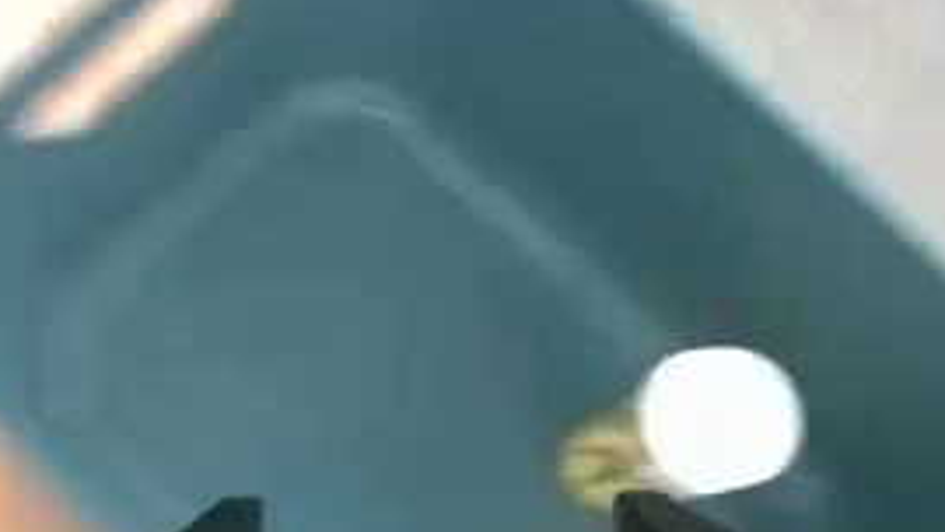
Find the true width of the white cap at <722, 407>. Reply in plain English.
The real width of the white cap at <722, 407> is roughly 2.9 centimeters.

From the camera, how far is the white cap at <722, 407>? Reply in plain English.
Seen from the camera, the white cap at <722, 407> lies at a depth of 20.5 centimeters.

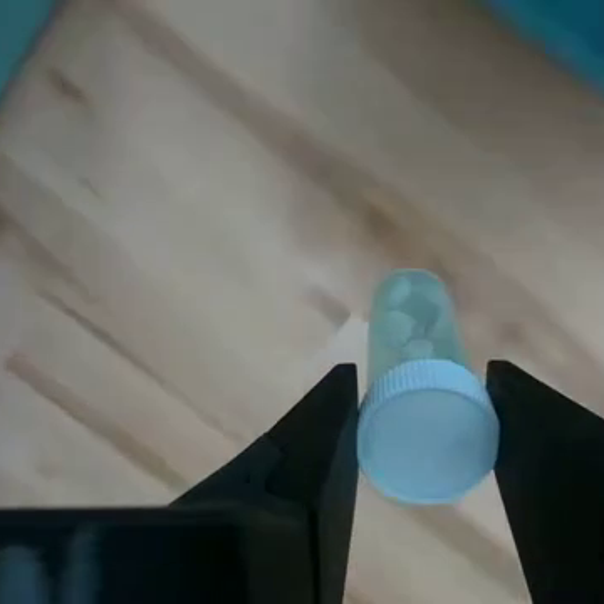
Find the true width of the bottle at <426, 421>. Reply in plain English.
The real width of the bottle at <426, 421> is roughly 2.0 centimeters.

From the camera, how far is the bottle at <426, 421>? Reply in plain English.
Seen from the camera, the bottle at <426, 421> lies at a depth of 9.3 centimeters.

